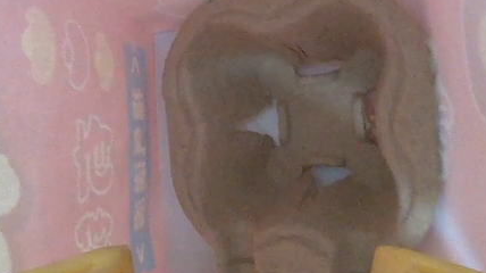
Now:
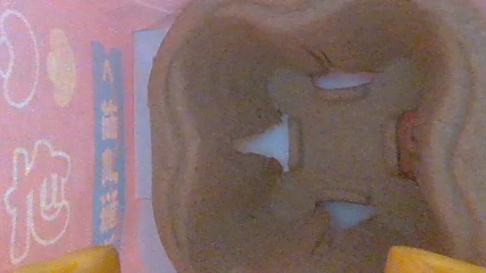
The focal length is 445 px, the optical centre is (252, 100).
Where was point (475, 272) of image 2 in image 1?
on the gripper
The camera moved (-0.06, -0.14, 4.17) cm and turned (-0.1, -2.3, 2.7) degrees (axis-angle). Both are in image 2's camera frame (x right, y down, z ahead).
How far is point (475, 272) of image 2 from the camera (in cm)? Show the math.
In image 1: it moves with the camera, so can't triangulate
Depth by eye ≈ 7.7 cm
